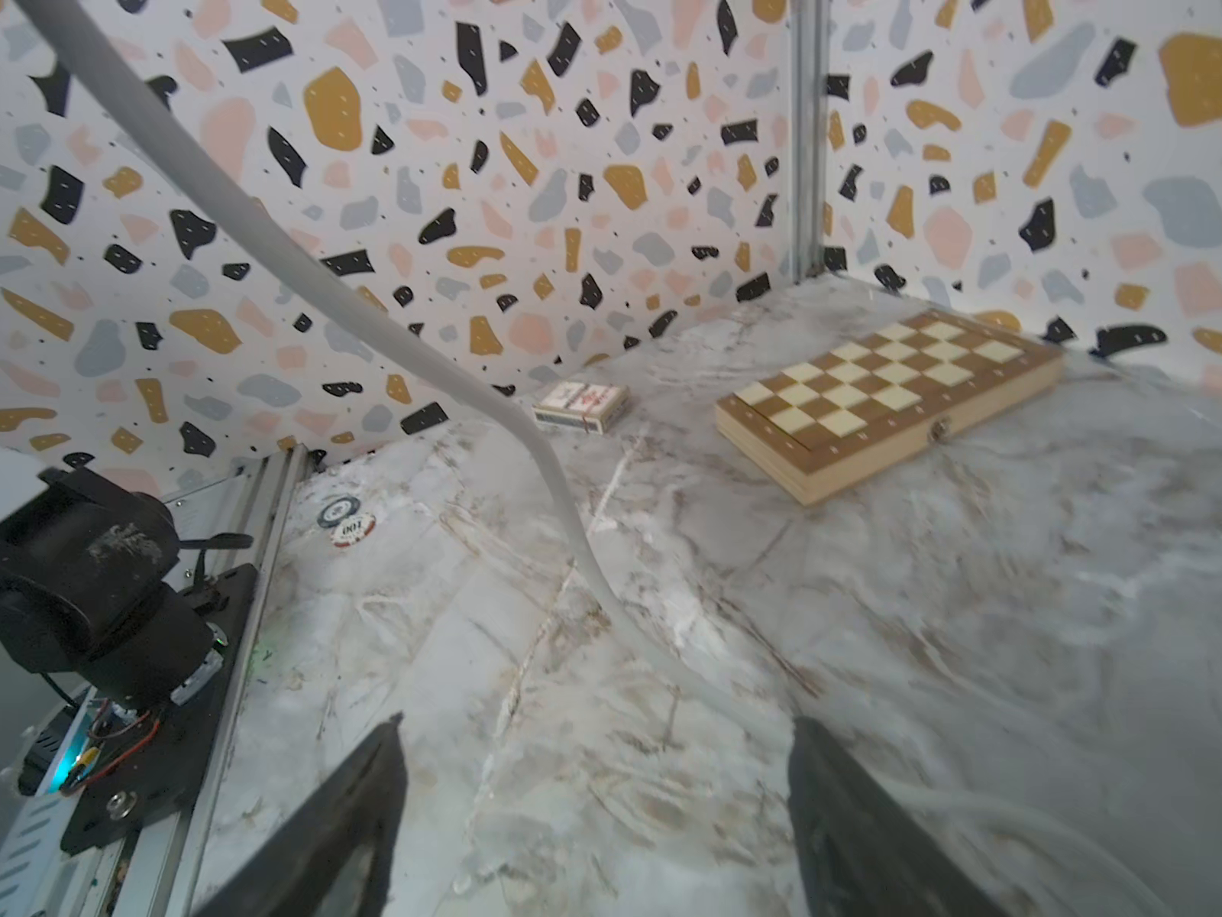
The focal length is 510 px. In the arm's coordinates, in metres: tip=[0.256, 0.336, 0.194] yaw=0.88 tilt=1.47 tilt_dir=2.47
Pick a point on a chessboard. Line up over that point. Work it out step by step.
Chessboard: at (901, 387)
Spot straight below the gripper: below the picture
Gap right in the picture ≈ 0.215 m
Gap up in the picture ≈ 0.319 m
Picture right, in the arm's axes = (cos(yaw), sin(yaw)) = (cos(0.88), sin(0.88)) = (0.637, 0.771)
Picture up, in the arm's axes = (-sin(yaw), cos(yaw)) = (-0.771, 0.637)
Move = gap right × picture right + gap up × picture up = 0.215 × (0.637, 0.771) + 0.319 × (-0.771, 0.637) = (-0.109, 0.369) m
Goal = tip + move = (0.256, 0.336) + (-0.109, 0.369) = (0.147, 0.705) m
Distance to move = √((-0.109)² + 0.369²) = 0.385 m
Lined up already (within 0.02 m)? 0.385 ≥ 0.02, so no
